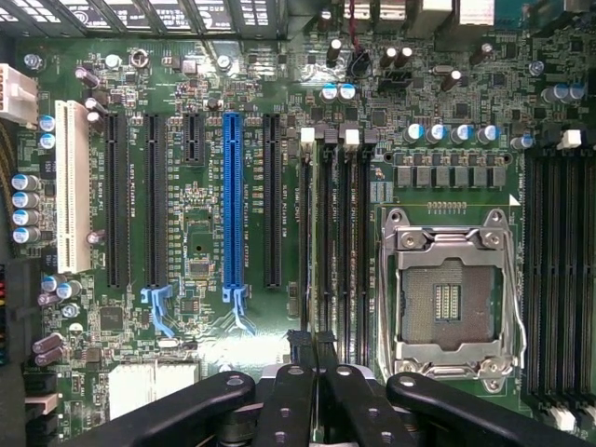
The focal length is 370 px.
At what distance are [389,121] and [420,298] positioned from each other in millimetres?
98

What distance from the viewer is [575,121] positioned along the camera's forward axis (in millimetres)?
204

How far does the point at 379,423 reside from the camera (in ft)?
0.26

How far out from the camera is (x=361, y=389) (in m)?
0.10

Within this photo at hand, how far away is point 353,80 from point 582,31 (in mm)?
132

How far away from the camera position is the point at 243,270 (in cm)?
19.8

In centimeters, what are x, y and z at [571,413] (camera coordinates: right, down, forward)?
(14.5, 9.9, 19.2)

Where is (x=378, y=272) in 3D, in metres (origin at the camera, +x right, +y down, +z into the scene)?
(0.044, 0.024, 0.200)

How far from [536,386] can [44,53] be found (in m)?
0.33

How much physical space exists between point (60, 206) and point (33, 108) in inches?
2.19

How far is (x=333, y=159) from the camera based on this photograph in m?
0.19

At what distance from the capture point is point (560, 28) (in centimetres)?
19.7

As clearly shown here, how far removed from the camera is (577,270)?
205 mm

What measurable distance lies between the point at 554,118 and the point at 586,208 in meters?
0.05

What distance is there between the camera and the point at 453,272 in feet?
0.66

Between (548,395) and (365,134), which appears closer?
(365,134)

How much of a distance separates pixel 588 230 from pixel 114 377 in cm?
27.0

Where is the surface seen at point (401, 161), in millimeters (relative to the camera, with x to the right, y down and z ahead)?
(57, -36, 200)

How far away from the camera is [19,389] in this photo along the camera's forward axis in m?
0.17
